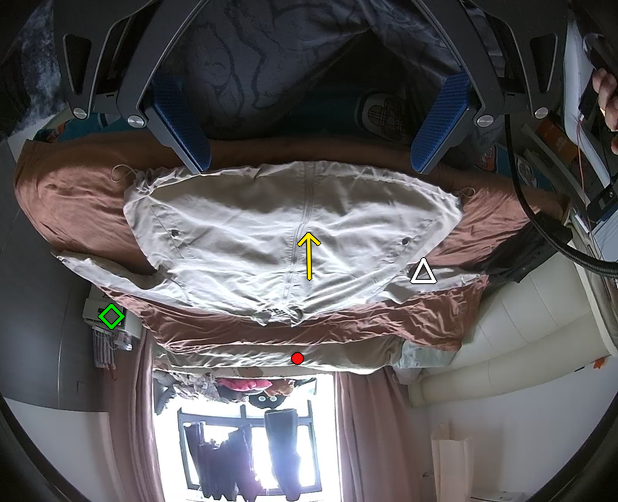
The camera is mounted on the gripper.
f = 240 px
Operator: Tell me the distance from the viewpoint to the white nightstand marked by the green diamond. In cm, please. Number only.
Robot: 115.2
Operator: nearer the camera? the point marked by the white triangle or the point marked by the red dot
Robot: point marked by the white triangle
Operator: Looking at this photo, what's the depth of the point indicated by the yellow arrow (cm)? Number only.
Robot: 46.1
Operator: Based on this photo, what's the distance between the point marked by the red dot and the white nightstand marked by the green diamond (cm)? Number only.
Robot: 125.4
